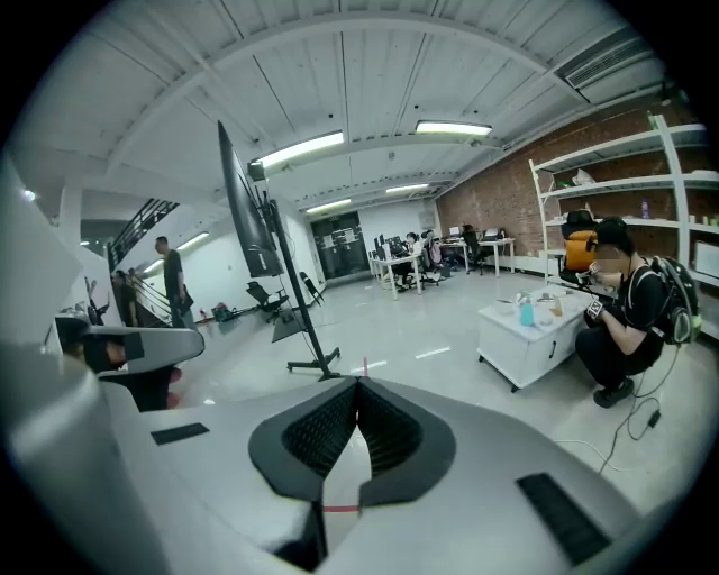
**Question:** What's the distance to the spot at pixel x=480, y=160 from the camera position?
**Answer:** 2.999m

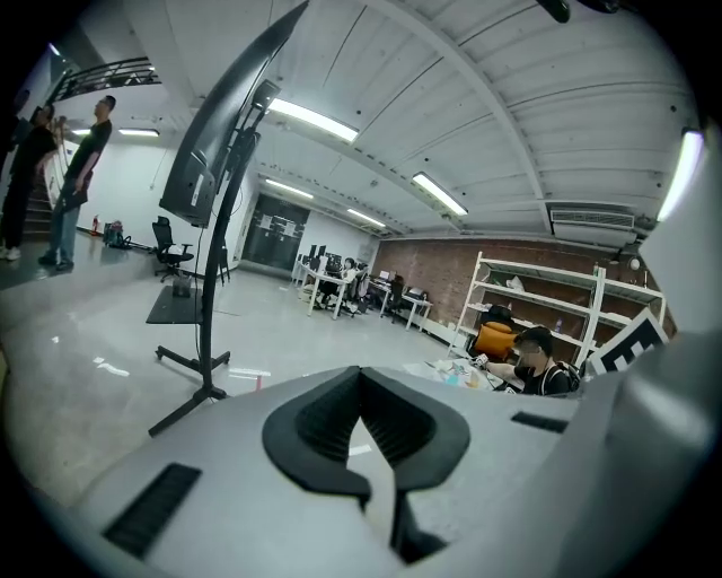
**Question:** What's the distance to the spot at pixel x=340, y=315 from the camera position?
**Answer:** 3.537m

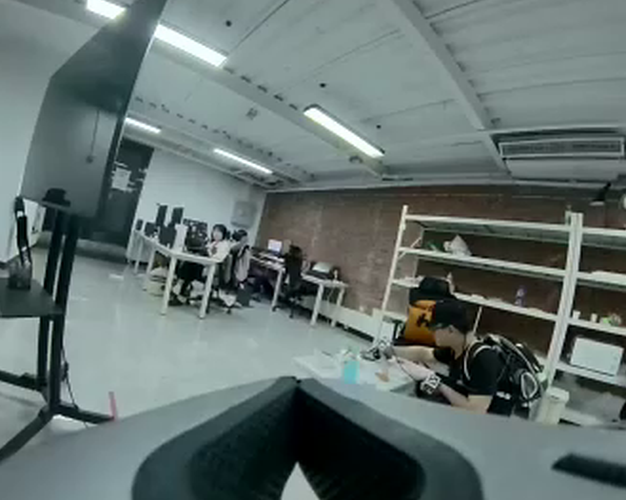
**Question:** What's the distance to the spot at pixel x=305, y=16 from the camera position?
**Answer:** 1.895m

